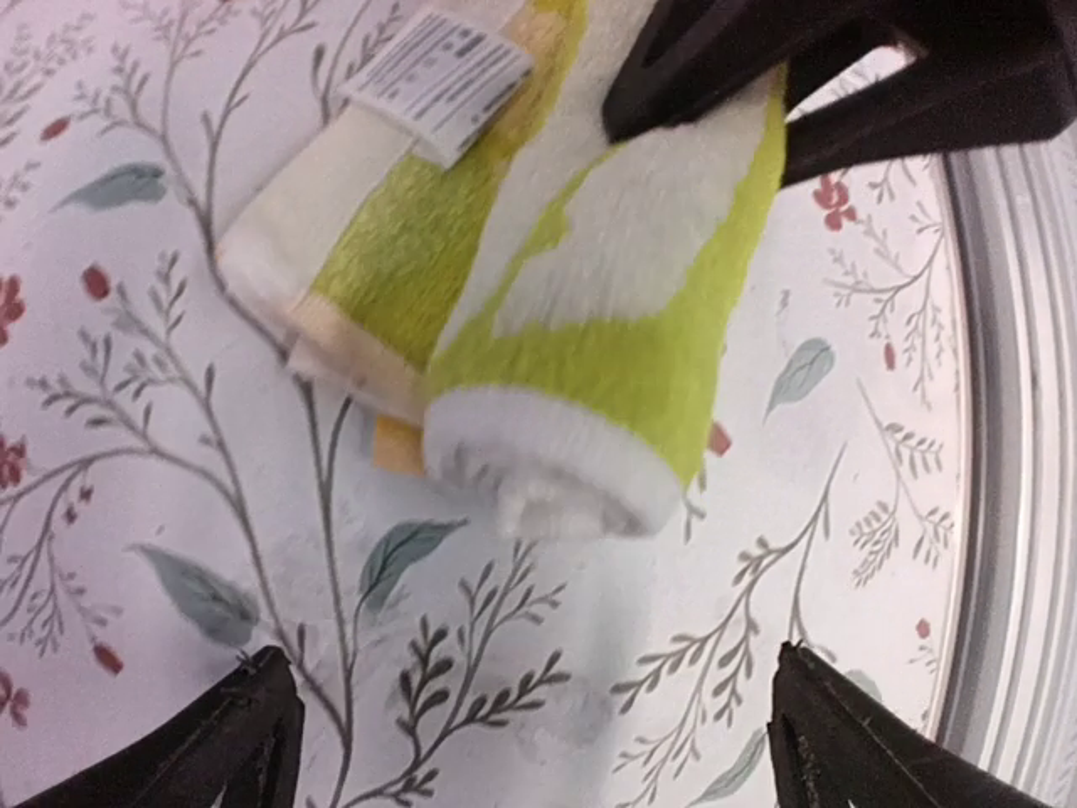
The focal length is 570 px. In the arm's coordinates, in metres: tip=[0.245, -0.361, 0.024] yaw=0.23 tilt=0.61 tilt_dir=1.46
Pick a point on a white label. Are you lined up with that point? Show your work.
White label: pixel (446, 74)
Where the gripper would land if lowered vertically: (513, 650)
Gap right in the picture ≈ -0.018 m
Gap up in the picture ≈ 0.120 m
Picture right, in the arm's axes = (cos(yaw), sin(yaw)) = (cos(0.23), sin(0.23)) = (0.974, 0.228)
Picture up, in the arm's axes = (-sin(yaw), cos(yaw)) = (-0.228, 0.974)
Move = gap right × picture right + gap up × picture up = -0.018 × (0.974, 0.228) + 0.120 × (-0.228, 0.974) = (-0.045, 0.113) m
Target = tip + move = (0.245, -0.361) + (-0.045, 0.113) = (0.200, -0.248) m
Length of the move = √((-0.045)² + 0.113²) = 0.122 m
Lined up (within 0.02 m)? 0.122 ≥ 0.02, so no
